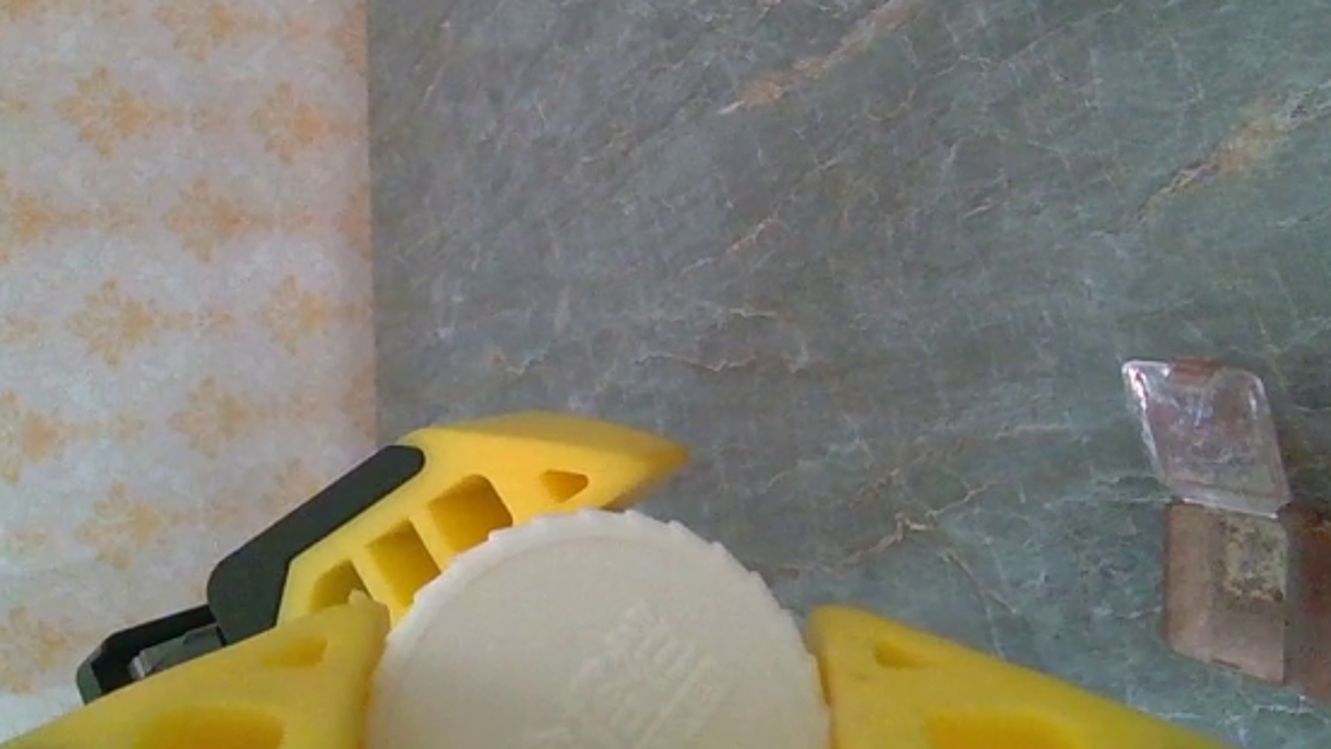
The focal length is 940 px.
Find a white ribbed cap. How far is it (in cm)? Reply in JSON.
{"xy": [600, 714], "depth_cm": 7.4}
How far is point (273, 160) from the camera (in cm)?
69.8
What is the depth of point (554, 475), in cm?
13.5
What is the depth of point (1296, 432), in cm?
22.0
